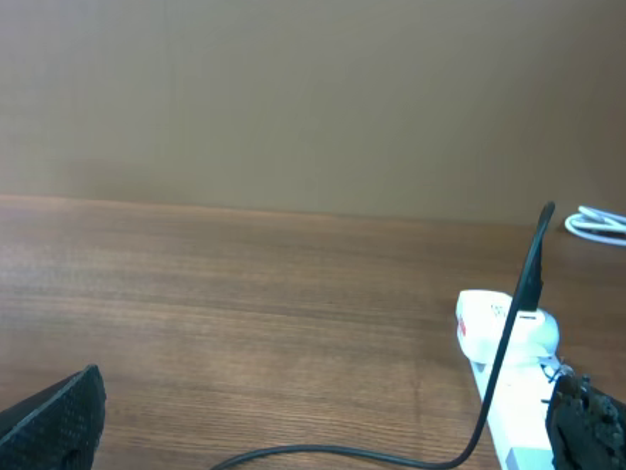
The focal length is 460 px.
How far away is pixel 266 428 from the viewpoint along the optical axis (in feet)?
1.03

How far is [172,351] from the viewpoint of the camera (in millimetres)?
381

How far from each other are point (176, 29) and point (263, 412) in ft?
1.49

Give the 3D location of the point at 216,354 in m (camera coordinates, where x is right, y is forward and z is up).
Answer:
(-0.078, 0.379, -0.097)

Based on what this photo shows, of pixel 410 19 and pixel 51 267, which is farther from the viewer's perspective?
pixel 410 19

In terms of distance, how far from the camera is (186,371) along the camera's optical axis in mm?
361

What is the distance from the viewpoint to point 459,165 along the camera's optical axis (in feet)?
1.98

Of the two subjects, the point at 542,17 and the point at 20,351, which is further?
the point at 542,17

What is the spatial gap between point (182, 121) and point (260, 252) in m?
0.21

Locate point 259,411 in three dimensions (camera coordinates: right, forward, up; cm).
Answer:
(-3.8, 32.8, -12.4)

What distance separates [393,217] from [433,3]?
271 millimetres

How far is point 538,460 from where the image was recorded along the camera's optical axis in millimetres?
268

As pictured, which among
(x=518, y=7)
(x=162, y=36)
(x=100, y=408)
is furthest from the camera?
(x=162, y=36)

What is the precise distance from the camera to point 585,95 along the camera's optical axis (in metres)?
0.55

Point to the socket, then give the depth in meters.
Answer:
[510, 378], 0.326 meters

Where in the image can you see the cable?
(344,450)

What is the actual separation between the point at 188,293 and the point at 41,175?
1.151 ft

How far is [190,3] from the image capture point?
537mm

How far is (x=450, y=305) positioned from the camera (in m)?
0.45
